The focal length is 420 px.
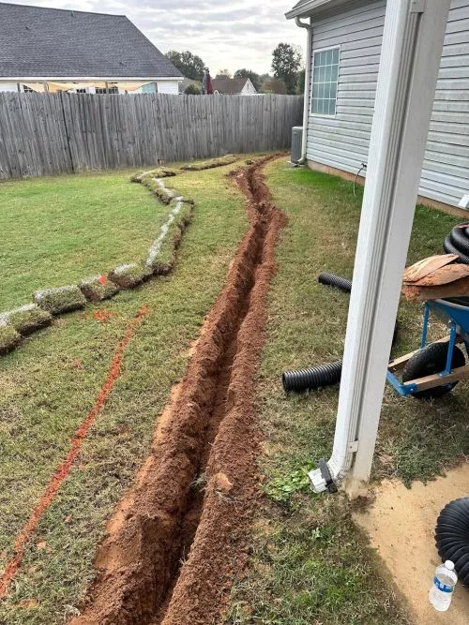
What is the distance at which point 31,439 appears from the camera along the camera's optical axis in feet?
10.5

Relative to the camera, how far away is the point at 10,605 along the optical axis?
2.20 metres

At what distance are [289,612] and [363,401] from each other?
3.61 ft

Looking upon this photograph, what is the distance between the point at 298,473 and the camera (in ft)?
9.09

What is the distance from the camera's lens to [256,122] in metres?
16.2

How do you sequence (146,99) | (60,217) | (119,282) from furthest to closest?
(146,99) > (60,217) > (119,282)

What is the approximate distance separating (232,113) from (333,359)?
14.1 m

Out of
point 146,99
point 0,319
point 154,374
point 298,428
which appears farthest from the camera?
point 146,99

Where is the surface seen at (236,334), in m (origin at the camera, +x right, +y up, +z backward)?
(0.03, -0.24, -4.67)

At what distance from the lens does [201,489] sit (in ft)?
9.65

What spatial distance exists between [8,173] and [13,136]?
1.10 metres

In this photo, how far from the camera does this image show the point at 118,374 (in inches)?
154

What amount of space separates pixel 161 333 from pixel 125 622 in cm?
273

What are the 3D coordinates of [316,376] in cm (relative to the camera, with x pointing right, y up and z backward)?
(68, -53, -349)

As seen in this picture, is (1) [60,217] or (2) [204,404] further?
(1) [60,217]

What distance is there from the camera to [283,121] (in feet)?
55.0

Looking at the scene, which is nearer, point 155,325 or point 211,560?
point 211,560

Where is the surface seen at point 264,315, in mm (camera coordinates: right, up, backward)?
(343, -32, -4723)

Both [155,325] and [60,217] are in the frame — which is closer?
[155,325]

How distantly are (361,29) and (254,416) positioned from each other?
9.63m

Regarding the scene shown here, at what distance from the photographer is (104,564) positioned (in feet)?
7.80

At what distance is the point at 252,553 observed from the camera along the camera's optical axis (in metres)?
2.33

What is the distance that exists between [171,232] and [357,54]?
657 centimetres
